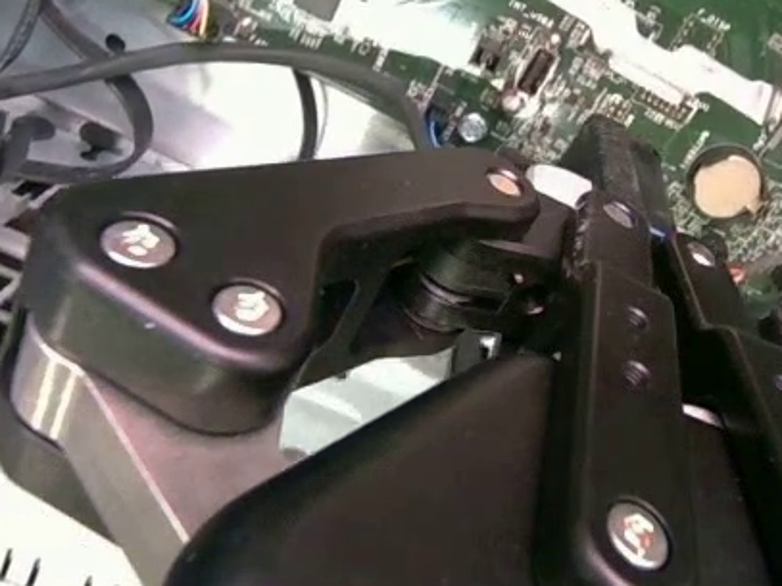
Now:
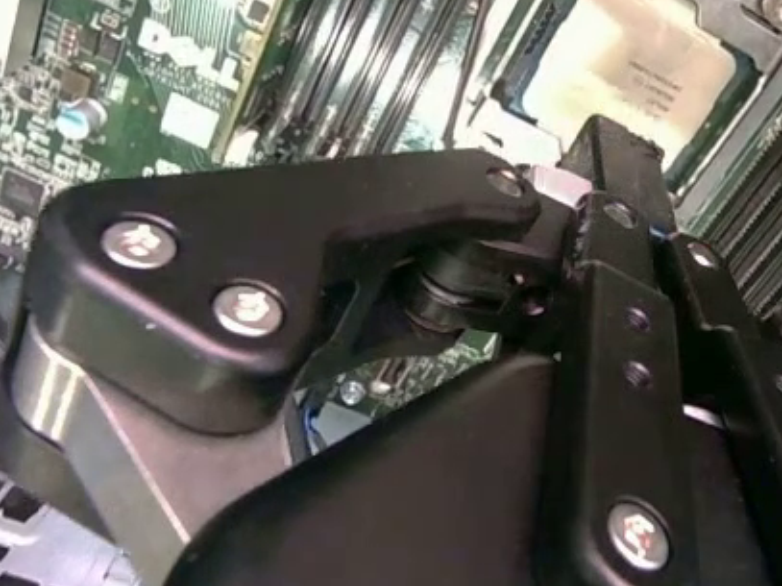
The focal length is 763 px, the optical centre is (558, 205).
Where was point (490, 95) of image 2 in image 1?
out of view
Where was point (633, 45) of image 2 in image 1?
out of view
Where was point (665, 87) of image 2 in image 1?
out of view
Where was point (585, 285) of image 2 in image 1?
on the gripper
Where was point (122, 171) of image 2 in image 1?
out of view
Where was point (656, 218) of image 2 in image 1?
on the gripper
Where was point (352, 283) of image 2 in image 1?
on the gripper
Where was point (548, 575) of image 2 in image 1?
on the gripper
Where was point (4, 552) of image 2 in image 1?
hidden
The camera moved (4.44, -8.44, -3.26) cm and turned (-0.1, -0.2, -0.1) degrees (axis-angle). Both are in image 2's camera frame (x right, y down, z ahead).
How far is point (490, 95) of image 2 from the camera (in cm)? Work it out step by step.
Match in image 1: out of view, so can't triangulate
Estimated depth ≈ 19.8 cm
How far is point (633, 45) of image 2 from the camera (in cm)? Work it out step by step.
Match in image 1: out of view, so can't triangulate
Estimated depth ≈ 18.8 cm
